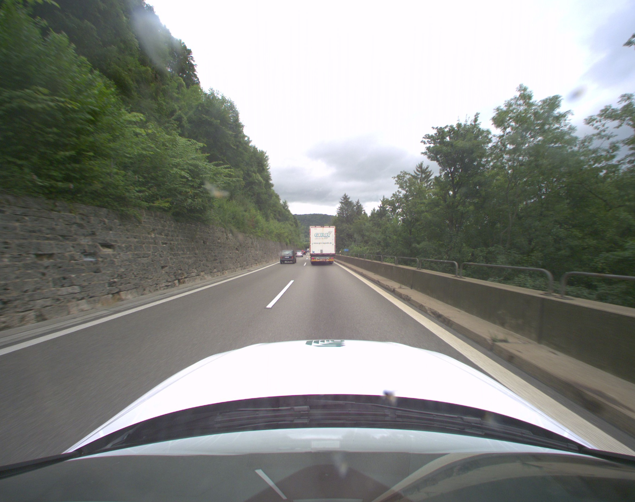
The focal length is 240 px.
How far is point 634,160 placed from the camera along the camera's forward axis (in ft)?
34.5

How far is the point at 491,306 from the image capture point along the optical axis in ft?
14.9

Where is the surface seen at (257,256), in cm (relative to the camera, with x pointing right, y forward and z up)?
(-658, 2427, -66)

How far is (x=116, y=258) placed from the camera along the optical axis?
7.37 metres

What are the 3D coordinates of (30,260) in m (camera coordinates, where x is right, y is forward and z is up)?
(-6.38, 5.20, -0.25)

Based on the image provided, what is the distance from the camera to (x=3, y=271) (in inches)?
186

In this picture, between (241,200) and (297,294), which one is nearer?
(297,294)

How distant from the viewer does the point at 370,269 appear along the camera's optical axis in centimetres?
1548

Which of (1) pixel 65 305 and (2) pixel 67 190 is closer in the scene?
(1) pixel 65 305

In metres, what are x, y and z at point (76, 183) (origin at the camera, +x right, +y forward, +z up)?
(-7.17, 6.94, 1.89)

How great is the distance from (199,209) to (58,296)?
8.17 meters

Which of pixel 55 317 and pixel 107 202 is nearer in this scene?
pixel 55 317

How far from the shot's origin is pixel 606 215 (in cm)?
1063

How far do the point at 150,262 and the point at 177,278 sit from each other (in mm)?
1477

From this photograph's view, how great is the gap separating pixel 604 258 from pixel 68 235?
15099 millimetres

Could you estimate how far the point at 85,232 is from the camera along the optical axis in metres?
6.62

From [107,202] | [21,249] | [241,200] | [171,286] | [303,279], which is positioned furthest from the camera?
[241,200]

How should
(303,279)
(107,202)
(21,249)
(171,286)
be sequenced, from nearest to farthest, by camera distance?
(21,249), (107,202), (171,286), (303,279)

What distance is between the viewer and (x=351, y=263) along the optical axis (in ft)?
78.5

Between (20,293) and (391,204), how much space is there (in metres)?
24.1

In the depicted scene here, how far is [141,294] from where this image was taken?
7.99 metres

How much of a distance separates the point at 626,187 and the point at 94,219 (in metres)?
19.7

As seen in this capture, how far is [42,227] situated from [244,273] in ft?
36.3
